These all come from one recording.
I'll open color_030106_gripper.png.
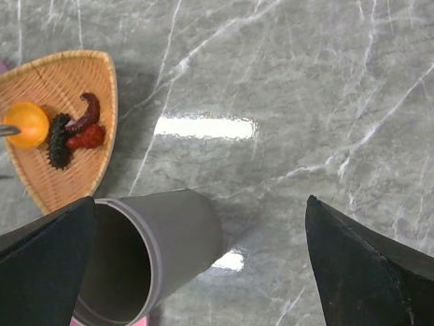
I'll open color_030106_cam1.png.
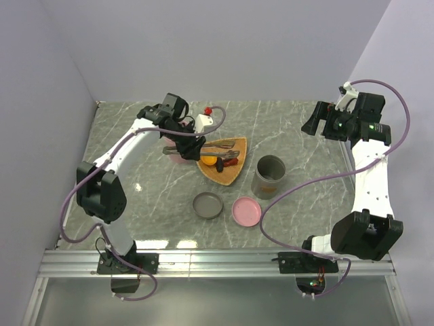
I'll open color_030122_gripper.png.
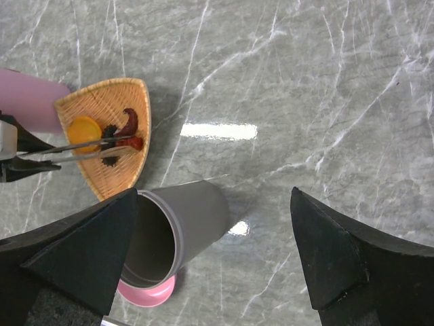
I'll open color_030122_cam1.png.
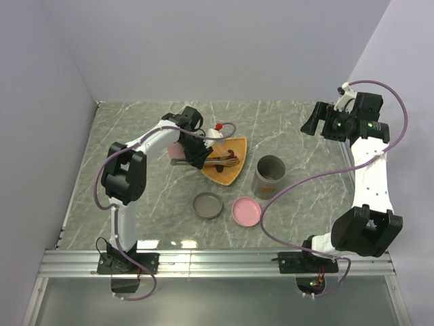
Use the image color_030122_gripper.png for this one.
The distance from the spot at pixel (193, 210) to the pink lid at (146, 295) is 25.1 centimeters.
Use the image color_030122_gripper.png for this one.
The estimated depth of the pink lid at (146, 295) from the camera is 46.0 centimeters.
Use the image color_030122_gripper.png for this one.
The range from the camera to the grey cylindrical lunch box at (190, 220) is 29.3 centimeters.
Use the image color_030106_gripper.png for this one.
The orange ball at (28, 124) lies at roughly 47.5 centimeters from the camera.
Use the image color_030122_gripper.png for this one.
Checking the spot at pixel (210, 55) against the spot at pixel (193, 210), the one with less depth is the spot at pixel (193, 210).
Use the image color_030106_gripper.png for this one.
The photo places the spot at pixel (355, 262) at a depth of 9.8 centimeters.
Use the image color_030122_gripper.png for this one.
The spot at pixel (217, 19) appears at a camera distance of 41.4 centimeters.
